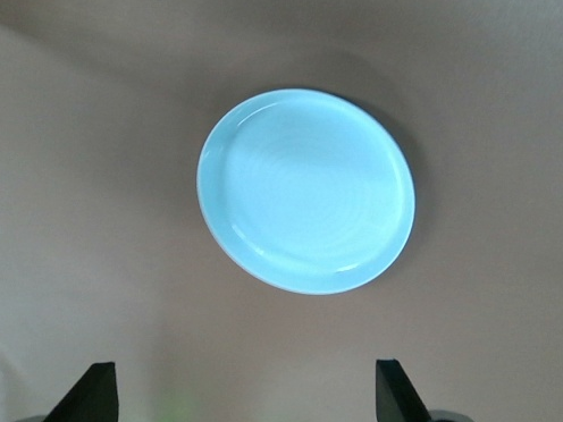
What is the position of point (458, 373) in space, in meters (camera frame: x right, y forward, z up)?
(0.166, 0.413, -0.153)

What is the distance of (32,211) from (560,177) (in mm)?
520

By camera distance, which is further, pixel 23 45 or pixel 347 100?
pixel 23 45

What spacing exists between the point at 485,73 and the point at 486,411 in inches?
12.52

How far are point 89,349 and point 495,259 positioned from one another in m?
0.511

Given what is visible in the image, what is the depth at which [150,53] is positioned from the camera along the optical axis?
0.366 meters

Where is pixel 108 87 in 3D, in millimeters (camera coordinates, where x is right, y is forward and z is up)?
(-157, 394, 112)

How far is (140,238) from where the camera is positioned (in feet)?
1.524

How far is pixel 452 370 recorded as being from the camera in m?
0.413

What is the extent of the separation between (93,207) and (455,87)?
369mm

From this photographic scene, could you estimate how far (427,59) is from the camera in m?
0.303

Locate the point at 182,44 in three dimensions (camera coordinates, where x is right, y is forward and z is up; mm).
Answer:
(-81, 354, 135)

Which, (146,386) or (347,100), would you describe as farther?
(146,386)

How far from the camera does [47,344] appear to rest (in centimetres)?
61.2

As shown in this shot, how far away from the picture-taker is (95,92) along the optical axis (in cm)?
40.0

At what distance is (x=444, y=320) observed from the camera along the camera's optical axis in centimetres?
39.3

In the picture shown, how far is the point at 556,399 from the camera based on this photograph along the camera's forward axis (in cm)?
39.2

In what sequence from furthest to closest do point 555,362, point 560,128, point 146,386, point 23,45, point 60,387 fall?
point 60,387 → point 146,386 → point 23,45 → point 555,362 → point 560,128

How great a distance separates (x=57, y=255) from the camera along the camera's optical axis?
0.520 meters

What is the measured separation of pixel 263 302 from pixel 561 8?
34.1 cm

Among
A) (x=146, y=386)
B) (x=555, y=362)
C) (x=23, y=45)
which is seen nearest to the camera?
(x=555, y=362)

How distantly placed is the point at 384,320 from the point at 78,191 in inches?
13.32
